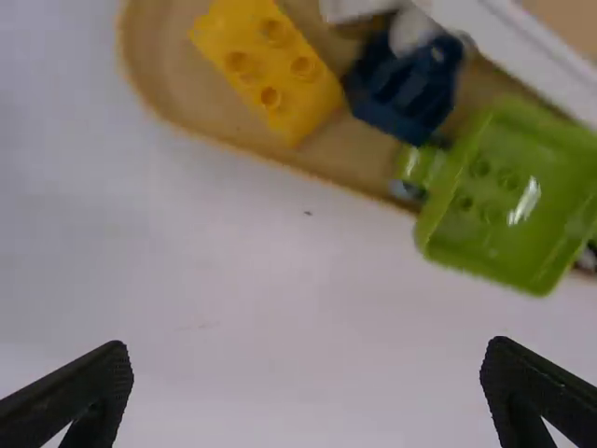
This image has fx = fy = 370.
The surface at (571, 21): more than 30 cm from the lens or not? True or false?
False.
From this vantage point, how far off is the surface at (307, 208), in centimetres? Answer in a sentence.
The camera sees the surface at (307, 208) at a depth of 18.1 cm.
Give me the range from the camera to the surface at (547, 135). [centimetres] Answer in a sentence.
From the look of it, the surface at (547, 135) is 13.7 cm from the camera.
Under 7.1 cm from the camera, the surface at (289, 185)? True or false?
False.
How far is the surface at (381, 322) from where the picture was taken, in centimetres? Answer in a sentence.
From the viewpoint of this photo, the surface at (381, 322) is 20.9 cm away.
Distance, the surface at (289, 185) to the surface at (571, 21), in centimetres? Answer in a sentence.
Between the surface at (289, 185) and the surface at (571, 21), the distance is 14.6 cm.
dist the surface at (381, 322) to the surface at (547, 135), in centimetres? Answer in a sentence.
The segment joining the surface at (381, 322) and the surface at (547, 135) has a length of 12.5 cm.
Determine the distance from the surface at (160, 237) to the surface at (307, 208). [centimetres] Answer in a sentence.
The 3D distance between the surface at (160, 237) and the surface at (307, 208) comes to 7.3 cm.
